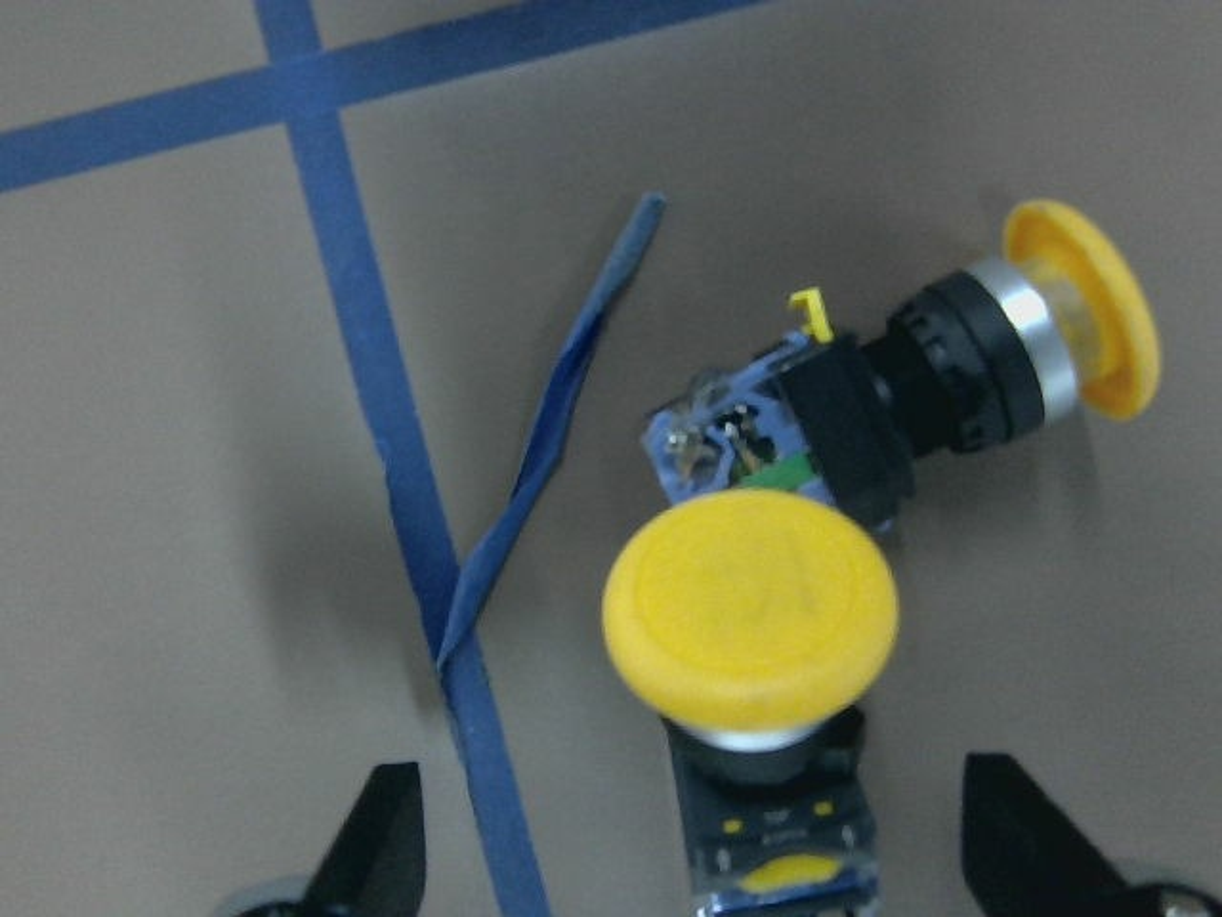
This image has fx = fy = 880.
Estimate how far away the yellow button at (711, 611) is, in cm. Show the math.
True size ≈ 3.8 cm
Endpoints: (604, 611), (896, 611)
Size in the image = 896 - 604 = 292 px
Depth = focal length * true size / size in the image = 880 * 3.8 / 292 = 11.5 cm
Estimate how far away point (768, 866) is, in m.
0.128
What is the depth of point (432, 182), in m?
0.163
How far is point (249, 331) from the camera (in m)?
0.166
